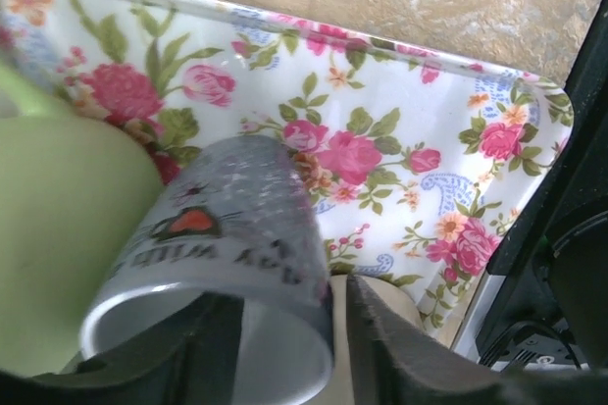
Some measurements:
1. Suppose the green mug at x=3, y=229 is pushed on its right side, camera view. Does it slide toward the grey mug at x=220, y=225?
no
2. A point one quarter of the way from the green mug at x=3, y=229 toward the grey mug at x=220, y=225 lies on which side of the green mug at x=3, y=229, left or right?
right
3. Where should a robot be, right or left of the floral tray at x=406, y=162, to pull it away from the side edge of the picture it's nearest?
left
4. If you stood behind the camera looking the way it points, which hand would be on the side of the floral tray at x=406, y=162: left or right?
right
